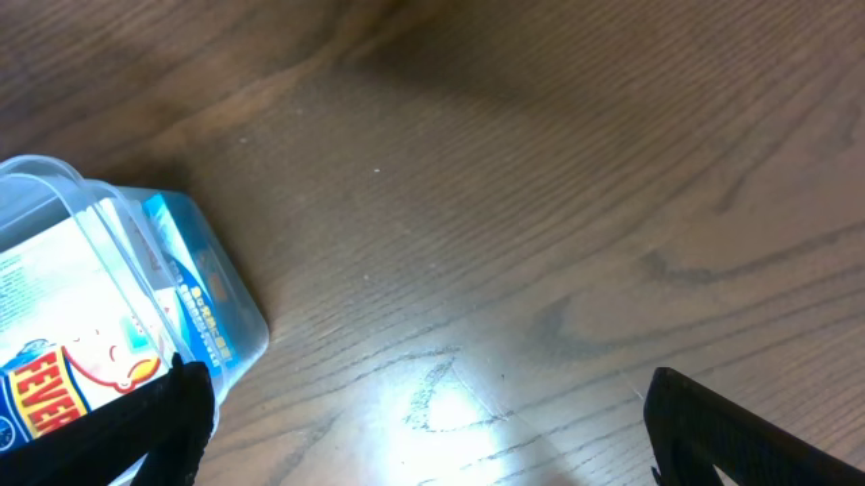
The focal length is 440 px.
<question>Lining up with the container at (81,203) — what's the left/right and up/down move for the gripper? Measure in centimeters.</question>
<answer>13.3 cm to the left and 1.5 cm up to line up with the container at (81,203).</answer>
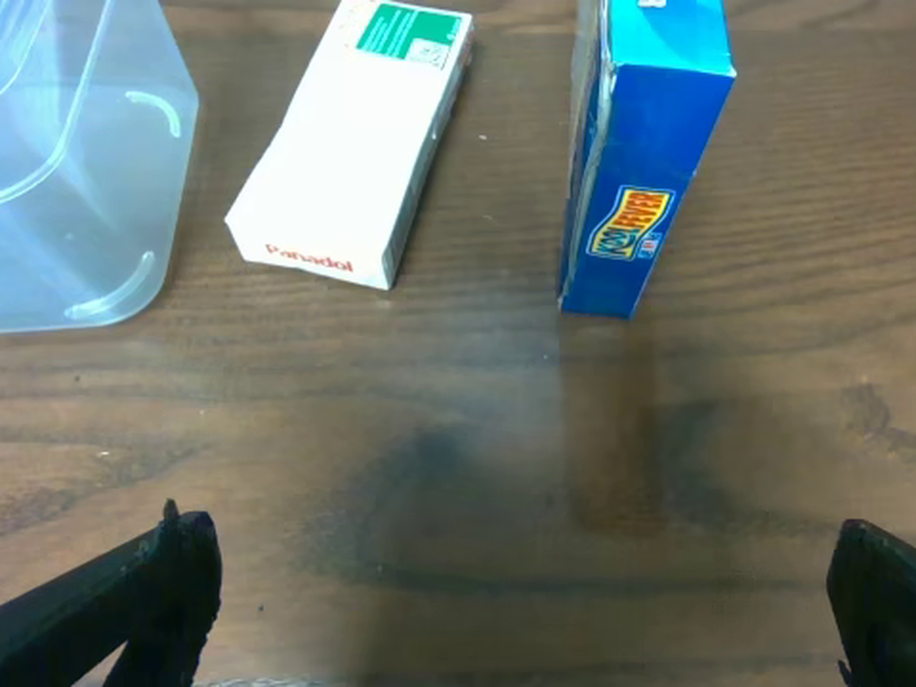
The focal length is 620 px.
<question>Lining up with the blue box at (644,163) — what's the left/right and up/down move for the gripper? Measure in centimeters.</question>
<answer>2.7 cm to the right and 4.9 cm up to line up with the blue box.</answer>
